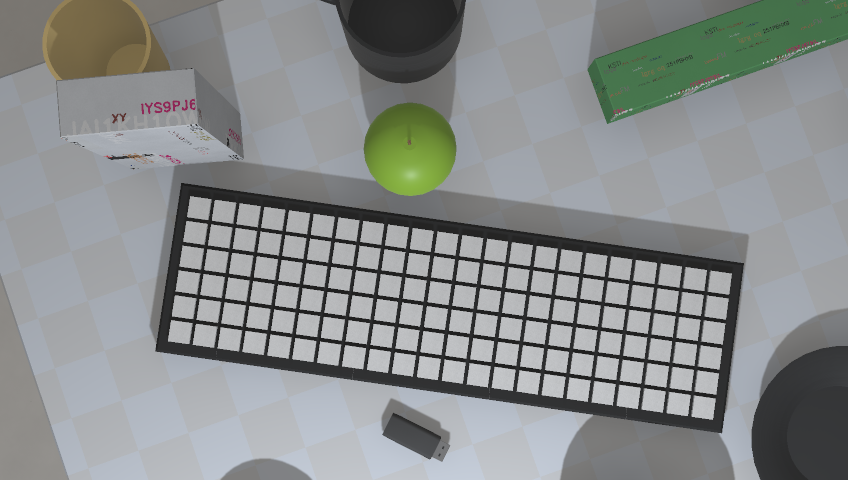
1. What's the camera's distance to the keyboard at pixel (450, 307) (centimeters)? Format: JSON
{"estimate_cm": 83.4}
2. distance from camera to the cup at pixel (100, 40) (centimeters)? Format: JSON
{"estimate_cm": 82.5}
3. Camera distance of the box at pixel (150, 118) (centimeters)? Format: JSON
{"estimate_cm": 68.2}
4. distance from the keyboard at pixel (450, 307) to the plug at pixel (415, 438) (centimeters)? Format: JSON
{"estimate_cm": 10.3}
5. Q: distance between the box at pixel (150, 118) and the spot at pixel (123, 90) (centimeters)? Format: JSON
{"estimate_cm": 2.4}
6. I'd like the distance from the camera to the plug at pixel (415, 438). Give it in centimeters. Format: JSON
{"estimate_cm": 83.4}
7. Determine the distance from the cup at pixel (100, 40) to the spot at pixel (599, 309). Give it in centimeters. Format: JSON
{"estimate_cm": 42.6}
